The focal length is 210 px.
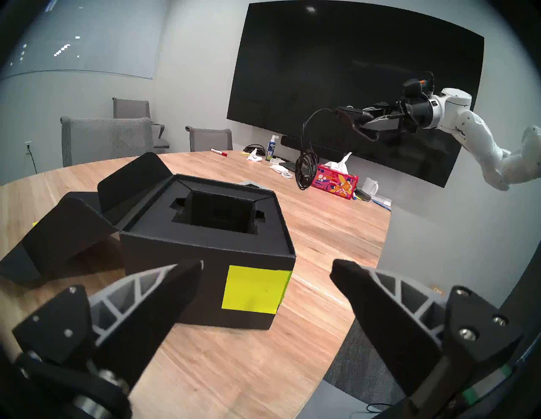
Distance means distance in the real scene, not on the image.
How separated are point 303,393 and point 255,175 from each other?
945 millimetres

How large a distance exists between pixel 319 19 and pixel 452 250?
1771 millimetres

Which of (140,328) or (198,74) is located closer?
(140,328)

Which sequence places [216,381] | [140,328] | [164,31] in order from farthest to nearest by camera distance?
[164,31] → [216,381] → [140,328]

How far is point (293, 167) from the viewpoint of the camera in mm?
1422

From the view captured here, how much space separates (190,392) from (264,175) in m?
0.997

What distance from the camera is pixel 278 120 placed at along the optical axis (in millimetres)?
1488

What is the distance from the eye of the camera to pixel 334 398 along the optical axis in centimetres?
72.6

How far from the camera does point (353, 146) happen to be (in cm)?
127.7

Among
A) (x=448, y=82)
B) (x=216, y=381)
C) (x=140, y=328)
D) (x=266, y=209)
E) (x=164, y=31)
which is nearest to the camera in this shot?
(x=140, y=328)

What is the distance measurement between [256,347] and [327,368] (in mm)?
110

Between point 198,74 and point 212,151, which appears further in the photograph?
point 198,74

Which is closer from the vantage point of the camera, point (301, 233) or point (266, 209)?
point (266, 209)

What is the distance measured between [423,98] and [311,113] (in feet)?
3.428

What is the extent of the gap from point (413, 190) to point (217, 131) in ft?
4.635

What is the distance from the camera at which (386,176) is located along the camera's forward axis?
51.97 inches

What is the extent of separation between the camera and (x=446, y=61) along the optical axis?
856mm

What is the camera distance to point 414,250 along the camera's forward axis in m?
1.341

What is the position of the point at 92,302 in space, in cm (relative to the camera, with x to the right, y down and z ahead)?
(-5.9, 3.2, 5.8)

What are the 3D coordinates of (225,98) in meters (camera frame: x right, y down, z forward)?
(-0.402, -1.022, 1.836)

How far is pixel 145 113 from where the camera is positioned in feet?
7.536

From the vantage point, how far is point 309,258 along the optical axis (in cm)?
52.1

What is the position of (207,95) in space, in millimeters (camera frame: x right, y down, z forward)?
(-605, -1114, 1931)
